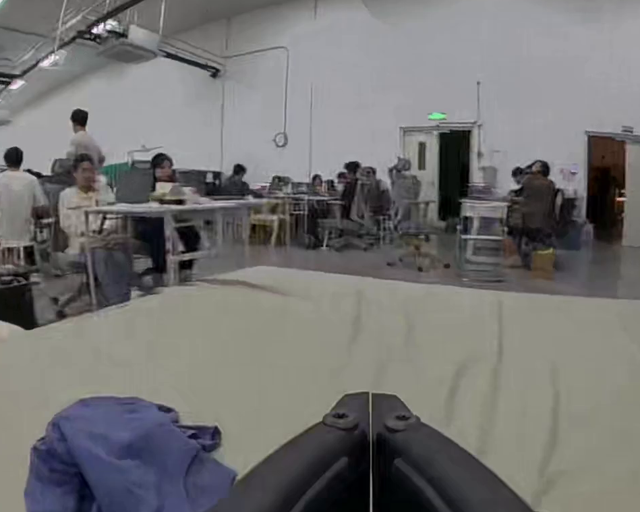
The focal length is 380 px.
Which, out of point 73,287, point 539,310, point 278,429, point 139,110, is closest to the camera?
point 278,429

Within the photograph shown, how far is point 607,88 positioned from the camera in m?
5.055

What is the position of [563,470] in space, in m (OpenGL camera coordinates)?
(0.295, -0.277, -0.367)

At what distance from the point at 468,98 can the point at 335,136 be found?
277.5 centimetres

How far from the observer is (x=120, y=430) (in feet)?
1.298

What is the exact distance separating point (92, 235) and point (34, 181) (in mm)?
1144

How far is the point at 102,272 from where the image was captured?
2.242m

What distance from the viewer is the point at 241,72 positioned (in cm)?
840.3

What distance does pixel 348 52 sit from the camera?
718.8 centimetres

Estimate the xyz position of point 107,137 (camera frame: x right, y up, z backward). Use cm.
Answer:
(-630.2, 334.6, -987.2)

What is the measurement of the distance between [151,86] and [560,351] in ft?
36.959

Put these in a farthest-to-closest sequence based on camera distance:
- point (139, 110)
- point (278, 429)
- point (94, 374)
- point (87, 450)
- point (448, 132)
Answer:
point (139, 110), point (448, 132), point (94, 374), point (278, 429), point (87, 450)

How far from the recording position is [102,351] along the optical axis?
0.759m

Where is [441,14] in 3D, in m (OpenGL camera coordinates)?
(2.244, 4.701, -6.205)

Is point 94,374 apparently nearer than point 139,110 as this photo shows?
Yes

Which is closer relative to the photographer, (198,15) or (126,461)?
(126,461)

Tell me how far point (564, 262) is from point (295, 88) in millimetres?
6378

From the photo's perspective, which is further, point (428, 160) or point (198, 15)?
point (198, 15)

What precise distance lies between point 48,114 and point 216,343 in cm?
1250.5

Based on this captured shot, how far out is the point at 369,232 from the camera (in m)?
5.247

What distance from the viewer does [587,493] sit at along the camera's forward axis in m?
0.318

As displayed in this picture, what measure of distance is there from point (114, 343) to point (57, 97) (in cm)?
1235.1

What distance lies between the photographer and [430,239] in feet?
13.790
